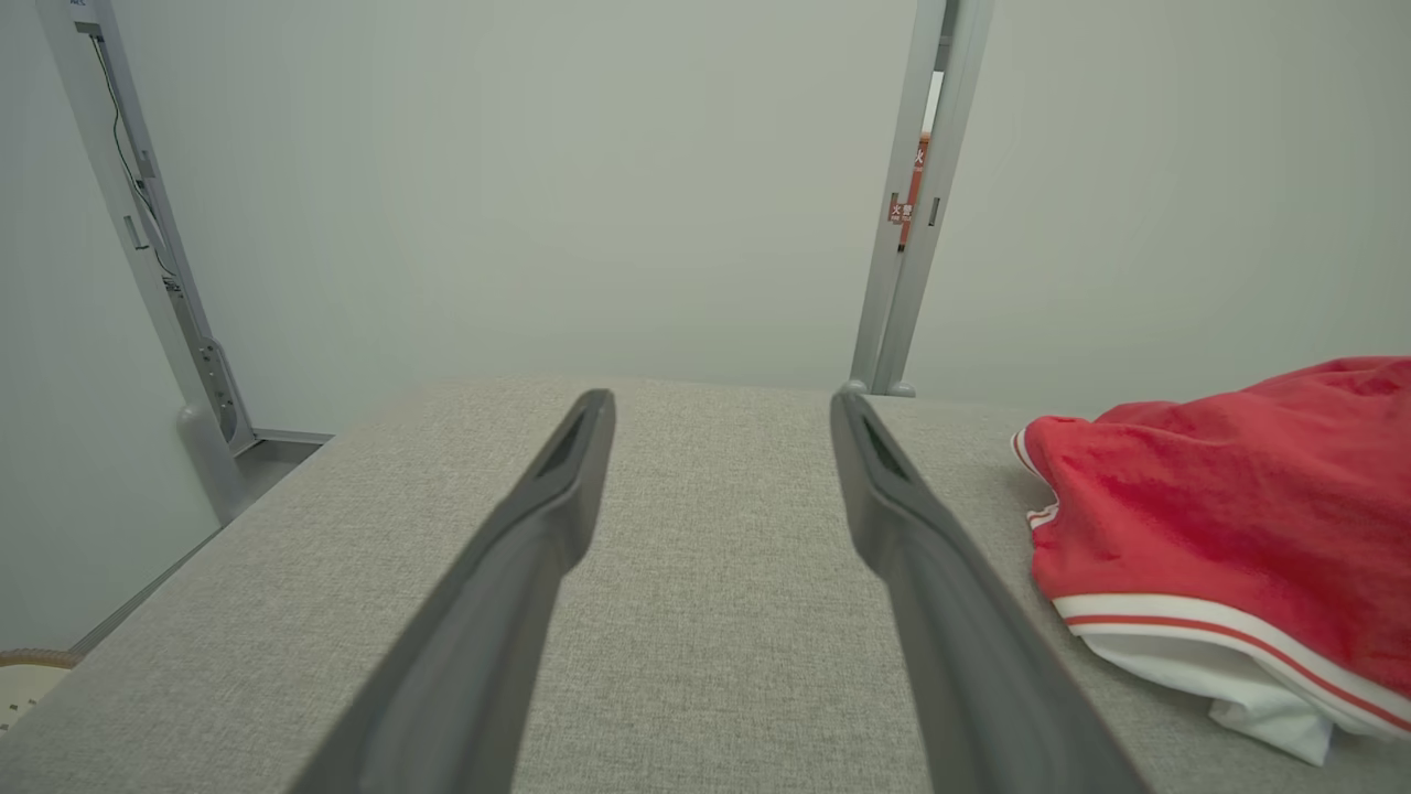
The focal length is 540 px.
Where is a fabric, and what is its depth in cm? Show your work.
Position in the image: (1221, 536)
Opposite edges: (1211, 397), (1263, 739)
Size in the image = √((1263 − 1211)² + (739 − 397)²) = 346 px
Actual size ≈ 15.1 cm
Distance from the camera = focal length × actual size / size in the image = 540 × 15.1 / 346 = 23.6 cm
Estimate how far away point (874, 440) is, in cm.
9.3
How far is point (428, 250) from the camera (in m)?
0.722
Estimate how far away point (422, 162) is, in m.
0.671
